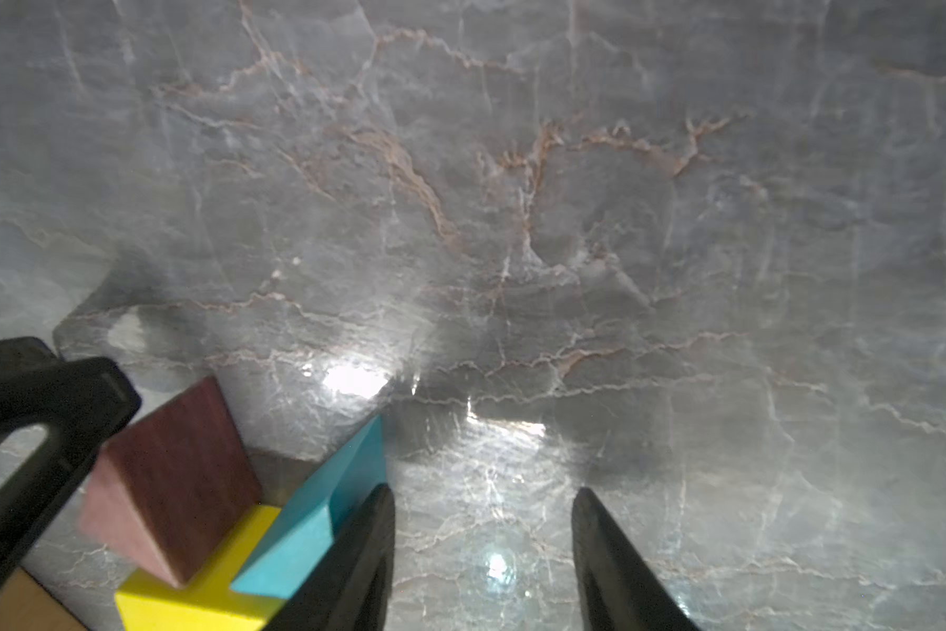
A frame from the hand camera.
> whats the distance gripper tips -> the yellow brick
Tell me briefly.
Around 71 millimeters, I'd say.
